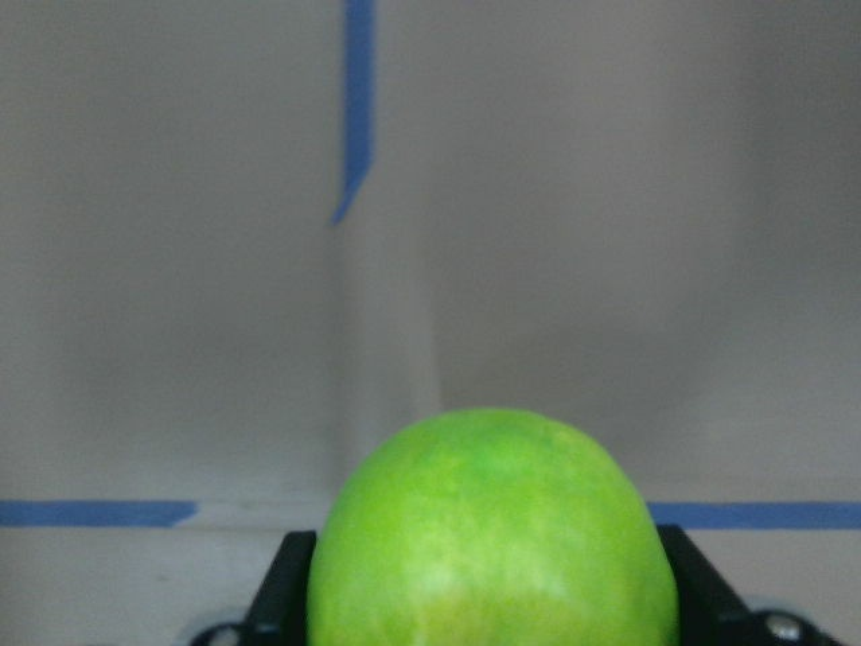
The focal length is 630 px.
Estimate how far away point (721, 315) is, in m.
0.207
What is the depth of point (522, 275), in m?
0.208
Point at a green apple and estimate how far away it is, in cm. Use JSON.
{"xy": [489, 528], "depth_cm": 12.4}
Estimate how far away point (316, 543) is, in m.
0.144
